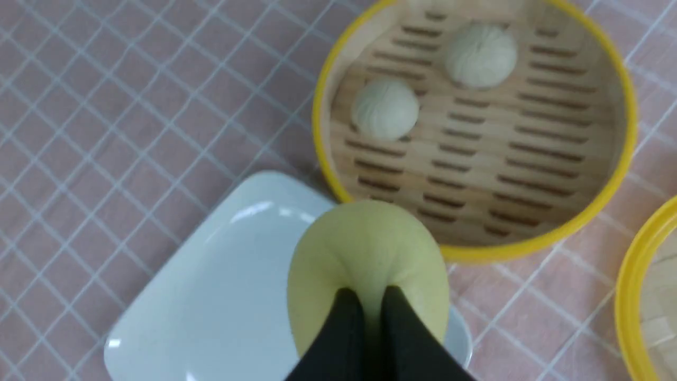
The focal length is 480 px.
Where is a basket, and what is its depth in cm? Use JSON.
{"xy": [504, 171], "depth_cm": 35.6}
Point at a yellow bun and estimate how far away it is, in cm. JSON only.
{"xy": [367, 249], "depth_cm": 11.8}
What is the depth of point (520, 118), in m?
0.362
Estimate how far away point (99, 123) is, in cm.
48.7
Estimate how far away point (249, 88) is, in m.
0.454
